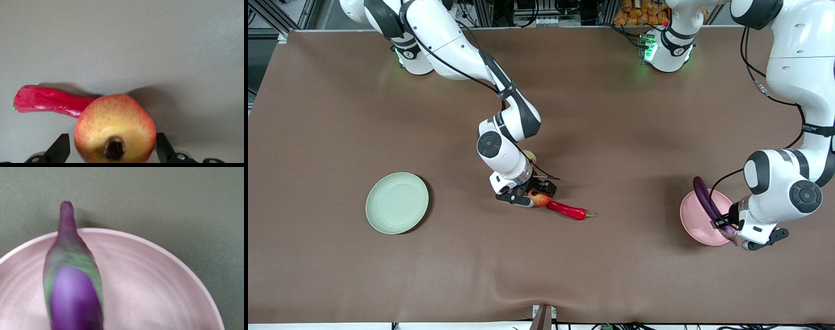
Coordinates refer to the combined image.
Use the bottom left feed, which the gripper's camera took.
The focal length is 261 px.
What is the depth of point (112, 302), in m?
0.20
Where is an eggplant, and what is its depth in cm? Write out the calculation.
Position in the image: (71, 292)
Endpoints: (48, 313), (101, 308)
Size in pixels = sqrt((101 - 48)^2 + (313 - 308)^2) = 53 px
Real size: about 3.0 cm
Distance from the camera = focal length * real size / size in pixels = 261 * 3.0 / 53 = 14.8 cm
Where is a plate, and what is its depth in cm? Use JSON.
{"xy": [158, 299], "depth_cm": 20.3}
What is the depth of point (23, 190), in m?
0.20
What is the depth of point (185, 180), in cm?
19.5
